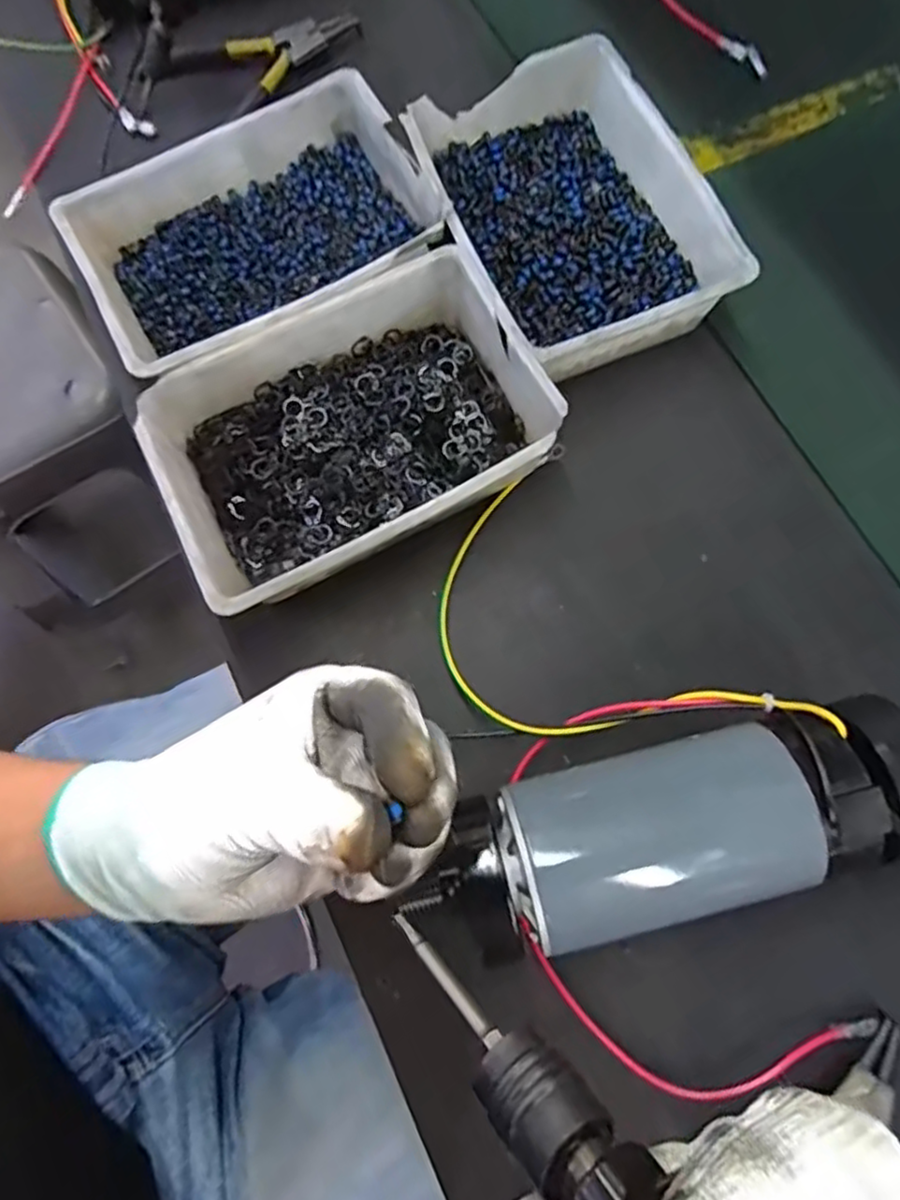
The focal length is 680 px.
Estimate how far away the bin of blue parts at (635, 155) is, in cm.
41.2
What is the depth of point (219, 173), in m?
0.391
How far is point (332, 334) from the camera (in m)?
0.347
